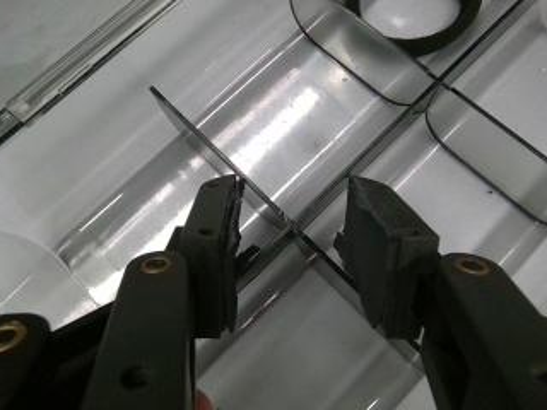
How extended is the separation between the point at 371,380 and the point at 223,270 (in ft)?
0.222

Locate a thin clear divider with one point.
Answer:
(247, 183)

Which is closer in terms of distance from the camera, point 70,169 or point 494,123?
point 494,123

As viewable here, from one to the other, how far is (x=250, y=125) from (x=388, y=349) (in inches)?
3.36

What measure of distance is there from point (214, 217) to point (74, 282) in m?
0.075

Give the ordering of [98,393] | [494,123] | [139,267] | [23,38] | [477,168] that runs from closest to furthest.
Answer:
[98,393] < [139,267] < [494,123] < [477,168] < [23,38]

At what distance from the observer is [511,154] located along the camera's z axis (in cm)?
10.5

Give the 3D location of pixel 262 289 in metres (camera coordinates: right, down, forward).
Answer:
(-0.004, 0.027, 0.117)

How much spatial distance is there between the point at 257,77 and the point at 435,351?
0.352 ft

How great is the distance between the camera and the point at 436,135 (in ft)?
0.411

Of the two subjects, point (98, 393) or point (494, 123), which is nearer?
point (98, 393)

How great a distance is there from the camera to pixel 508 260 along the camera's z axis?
11.5cm

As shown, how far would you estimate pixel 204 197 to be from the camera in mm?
82

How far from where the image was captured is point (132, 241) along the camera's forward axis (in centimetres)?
12.3

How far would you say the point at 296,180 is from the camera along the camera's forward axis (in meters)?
0.124

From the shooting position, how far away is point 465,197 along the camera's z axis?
0.121 metres

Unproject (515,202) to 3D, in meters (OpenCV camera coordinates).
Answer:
(0.078, -0.001, 0.120)

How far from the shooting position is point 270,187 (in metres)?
0.124
